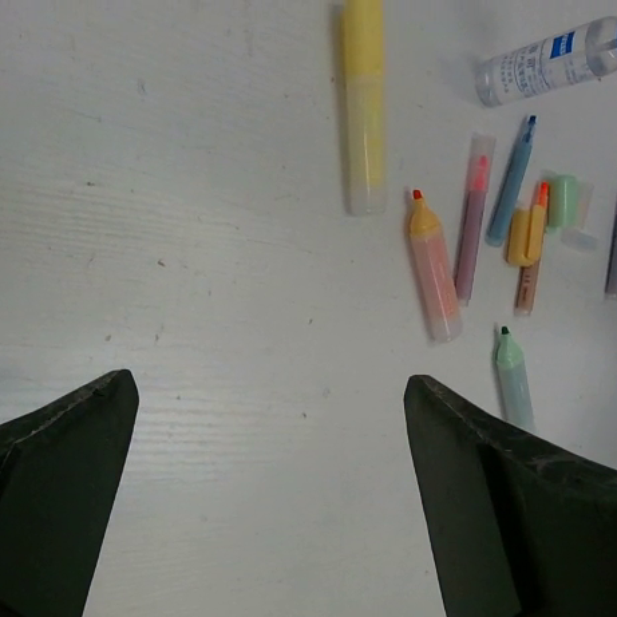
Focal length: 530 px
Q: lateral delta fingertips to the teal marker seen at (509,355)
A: 17.2 cm right
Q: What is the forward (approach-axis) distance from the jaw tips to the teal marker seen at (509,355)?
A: 15.3 cm
